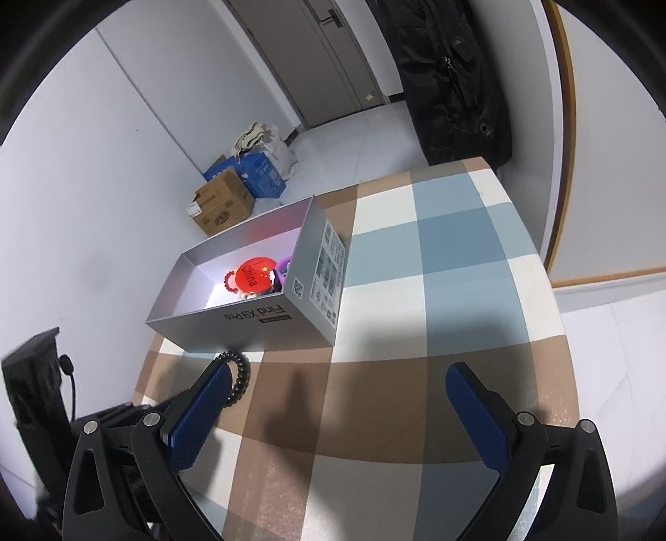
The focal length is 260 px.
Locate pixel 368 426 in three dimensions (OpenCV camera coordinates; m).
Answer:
(0.016, 0.078, 0.131)

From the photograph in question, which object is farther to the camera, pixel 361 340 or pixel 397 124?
pixel 397 124

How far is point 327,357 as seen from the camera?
0.17 meters

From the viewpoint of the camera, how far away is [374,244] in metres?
0.22

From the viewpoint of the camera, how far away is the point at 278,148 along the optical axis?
1401mm

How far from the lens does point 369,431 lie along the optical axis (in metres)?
0.13

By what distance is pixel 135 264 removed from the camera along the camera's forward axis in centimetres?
82.2

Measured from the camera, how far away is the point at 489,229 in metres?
0.17

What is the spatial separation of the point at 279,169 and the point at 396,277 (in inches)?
59.07

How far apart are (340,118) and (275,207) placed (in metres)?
1.52

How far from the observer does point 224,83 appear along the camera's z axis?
129.3 centimetres

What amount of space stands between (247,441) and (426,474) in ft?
0.41

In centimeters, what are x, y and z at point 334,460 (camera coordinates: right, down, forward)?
(-0.3, 9.9, 12.5)

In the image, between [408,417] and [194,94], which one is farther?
[194,94]

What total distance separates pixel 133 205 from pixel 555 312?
50.89 inches

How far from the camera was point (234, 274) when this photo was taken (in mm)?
255

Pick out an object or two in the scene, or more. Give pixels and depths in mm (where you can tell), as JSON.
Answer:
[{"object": "box", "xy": [250, 329], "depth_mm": 168}, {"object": "bracelet", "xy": [242, 371]}, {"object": "red disc", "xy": [252, 273], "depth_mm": 221}]

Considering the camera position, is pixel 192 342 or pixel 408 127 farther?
pixel 408 127
